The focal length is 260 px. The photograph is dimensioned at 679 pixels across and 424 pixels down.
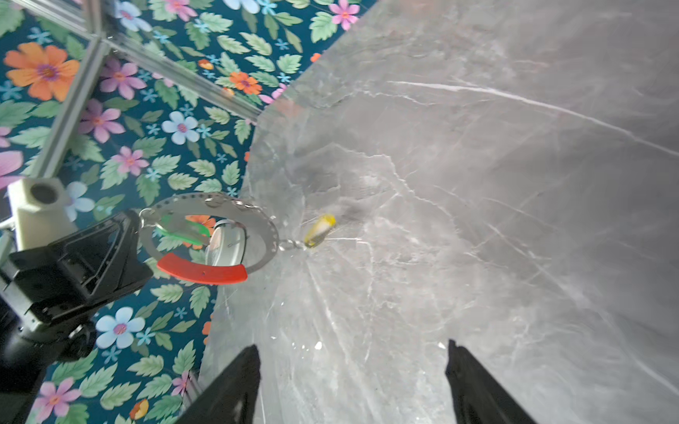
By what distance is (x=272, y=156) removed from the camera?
25.42 inches

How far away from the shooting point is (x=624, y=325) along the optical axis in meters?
0.137

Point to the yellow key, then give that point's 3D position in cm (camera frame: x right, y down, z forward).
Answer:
(319, 229), at (-2.7, 2.5, 39.0)

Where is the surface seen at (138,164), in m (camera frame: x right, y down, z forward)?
(-0.521, -0.118, 0.706)

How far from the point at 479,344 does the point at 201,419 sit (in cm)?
19.5

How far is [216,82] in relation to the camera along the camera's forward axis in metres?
0.782

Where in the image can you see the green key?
(188, 233)

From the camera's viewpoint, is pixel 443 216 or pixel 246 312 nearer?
pixel 443 216

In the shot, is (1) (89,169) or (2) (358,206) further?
(1) (89,169)

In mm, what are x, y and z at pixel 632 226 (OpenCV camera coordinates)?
(172, 8, 143)

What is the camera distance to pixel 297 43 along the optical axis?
0.597 meters

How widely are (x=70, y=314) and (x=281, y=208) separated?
318 millimetres

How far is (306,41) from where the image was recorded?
23.05 inches

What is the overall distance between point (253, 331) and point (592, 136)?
52.8cm

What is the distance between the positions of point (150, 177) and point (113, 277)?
0.548 meters

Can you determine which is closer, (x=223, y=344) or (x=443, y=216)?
(x=443, y=216)

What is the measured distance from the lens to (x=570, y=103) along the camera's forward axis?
18.3 centimetres

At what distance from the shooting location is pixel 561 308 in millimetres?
160

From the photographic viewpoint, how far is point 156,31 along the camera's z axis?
0.645m
